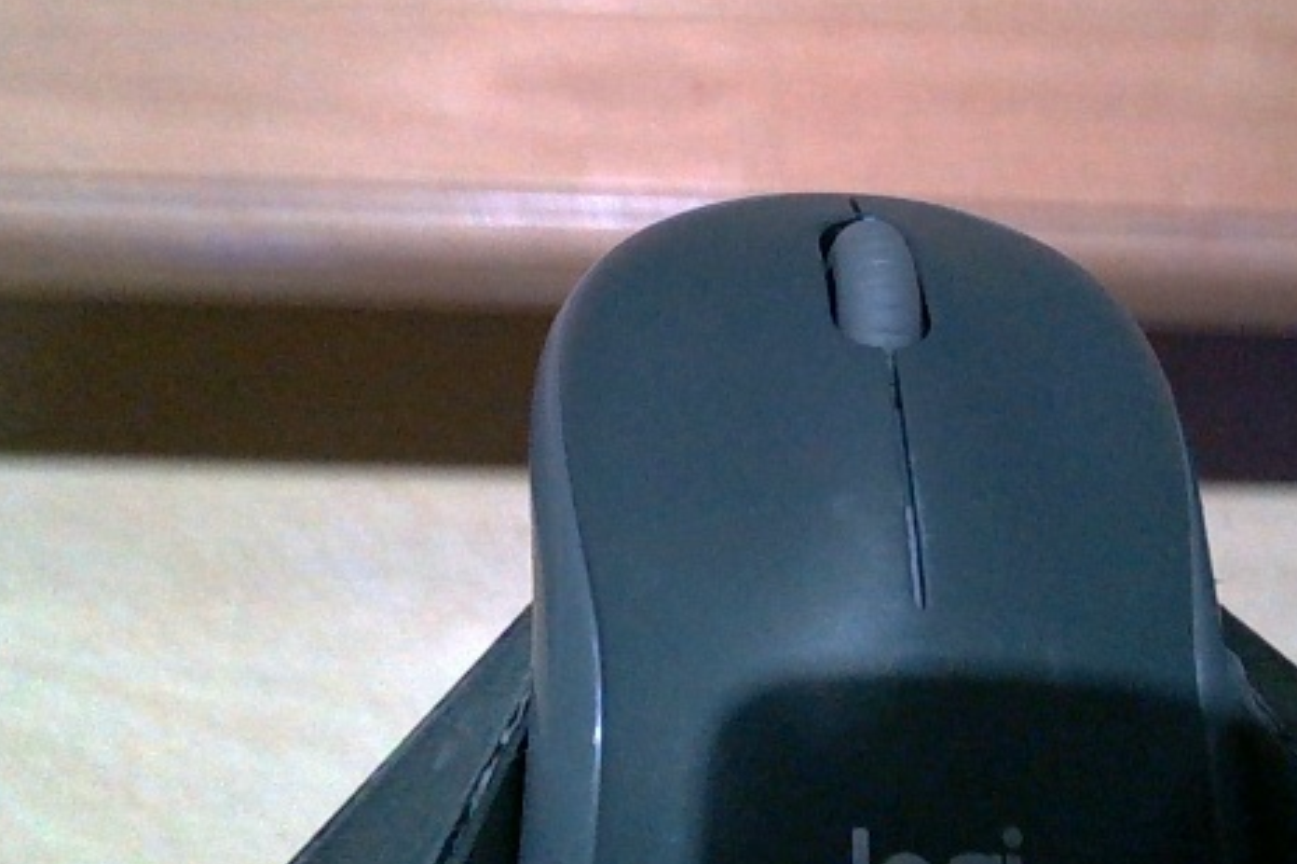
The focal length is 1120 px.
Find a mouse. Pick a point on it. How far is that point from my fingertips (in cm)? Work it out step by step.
Where the fingertips would meet: pixel (857, 632), depth ≈ 10.0 cm
Mouse: pixel (884, 720), depth ≈ 7.1 cm
Ahead = object depth - fingertip depth = 7.1 - 10.0 = -2.9 cm
Right of the fingertips ≈ -0.1 cm
Down from the fingertips ≈ -0.1 cm
Straight-line distance = √(ahead² + right² + down²) = √((-2.9)² + (-0.1)² + (-0.1)²) = 2.9 cm
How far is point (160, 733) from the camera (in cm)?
18.5
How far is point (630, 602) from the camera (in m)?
0.08
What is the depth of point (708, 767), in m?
0.07
